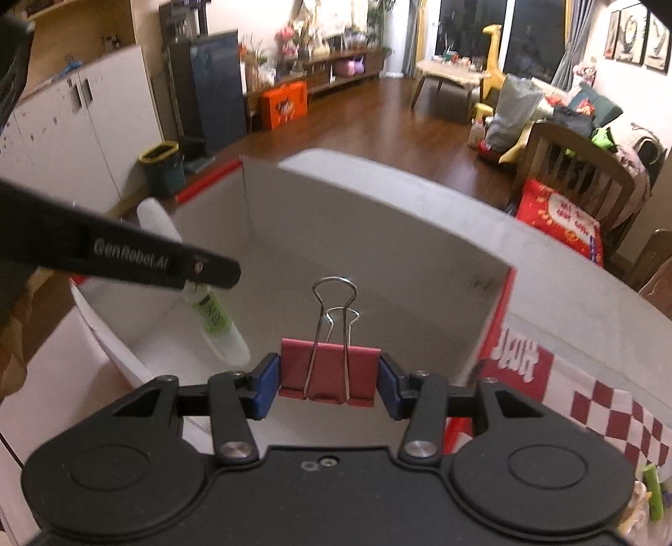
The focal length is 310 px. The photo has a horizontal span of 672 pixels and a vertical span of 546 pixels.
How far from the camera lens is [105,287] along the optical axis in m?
0.219

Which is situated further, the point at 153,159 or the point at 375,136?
the point at 375,136

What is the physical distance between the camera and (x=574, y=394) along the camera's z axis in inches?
9.37

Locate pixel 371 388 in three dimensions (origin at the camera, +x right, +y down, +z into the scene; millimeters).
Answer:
(18, 42, 126)

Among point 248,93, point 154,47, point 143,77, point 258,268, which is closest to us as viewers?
point 258,268

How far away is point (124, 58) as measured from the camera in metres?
1.082

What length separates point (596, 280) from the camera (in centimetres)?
33.6

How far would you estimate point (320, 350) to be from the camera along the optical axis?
12.8 centimetres

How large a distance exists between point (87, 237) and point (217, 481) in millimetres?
77

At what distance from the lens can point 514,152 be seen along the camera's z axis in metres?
1.488

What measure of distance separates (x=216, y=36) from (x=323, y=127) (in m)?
1.156

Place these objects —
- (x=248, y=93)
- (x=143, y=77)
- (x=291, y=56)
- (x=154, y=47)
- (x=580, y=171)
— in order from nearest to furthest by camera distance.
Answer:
1. (x=580, y=171)
2. (x=143, y=77)
3. (x=154, y=47)
4. (x=248, y=93)
5. (x=291, y=56)

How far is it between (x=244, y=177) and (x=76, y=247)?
0.871ft

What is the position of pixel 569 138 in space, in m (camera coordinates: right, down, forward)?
(0.830, -0.514, 0.746)

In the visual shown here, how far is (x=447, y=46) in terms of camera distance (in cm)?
322.7

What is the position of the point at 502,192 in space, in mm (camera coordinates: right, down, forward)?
(1172, -643, 1805)

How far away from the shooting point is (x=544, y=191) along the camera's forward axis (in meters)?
0.828

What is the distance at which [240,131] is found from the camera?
212.0 centimetres

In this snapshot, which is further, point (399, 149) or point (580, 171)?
point (399, 149)

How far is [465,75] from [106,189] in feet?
10.602

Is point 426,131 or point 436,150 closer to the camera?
point 436,150

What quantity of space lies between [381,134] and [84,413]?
2.521 metres

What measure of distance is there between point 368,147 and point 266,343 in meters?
2.145
